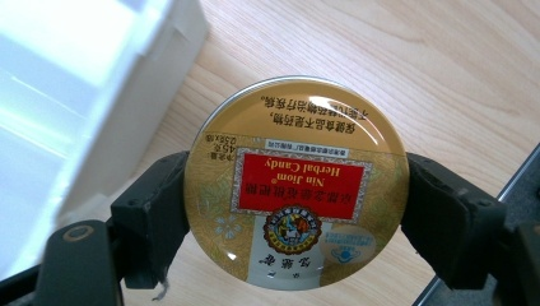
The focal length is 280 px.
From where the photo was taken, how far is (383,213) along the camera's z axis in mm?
86

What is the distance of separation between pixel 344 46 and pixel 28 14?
23.6cm

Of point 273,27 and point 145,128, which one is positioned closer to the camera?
point 145,128

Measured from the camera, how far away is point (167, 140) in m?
0.23

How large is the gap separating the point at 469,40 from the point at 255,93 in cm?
24.2

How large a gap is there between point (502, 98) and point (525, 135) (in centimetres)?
4.4

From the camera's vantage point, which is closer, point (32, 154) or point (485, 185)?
point (32, 154)

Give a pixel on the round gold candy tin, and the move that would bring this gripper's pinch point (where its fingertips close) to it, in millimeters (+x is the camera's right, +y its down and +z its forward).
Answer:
[296,185], offset (-1, 3, -30)

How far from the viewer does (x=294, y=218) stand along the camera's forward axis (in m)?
0.09

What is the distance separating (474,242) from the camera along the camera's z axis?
0.216ft

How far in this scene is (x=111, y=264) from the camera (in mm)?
55

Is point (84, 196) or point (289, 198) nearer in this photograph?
point (289, 198)

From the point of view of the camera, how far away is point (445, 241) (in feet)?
0.24

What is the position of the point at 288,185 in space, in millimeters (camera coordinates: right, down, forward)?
(6, 10, 83)

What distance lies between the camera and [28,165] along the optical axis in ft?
0.72

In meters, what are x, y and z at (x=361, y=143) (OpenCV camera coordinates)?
(0.027, -0.003, 0.080)

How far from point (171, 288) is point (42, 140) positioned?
164mm

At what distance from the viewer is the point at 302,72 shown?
8.80 inches
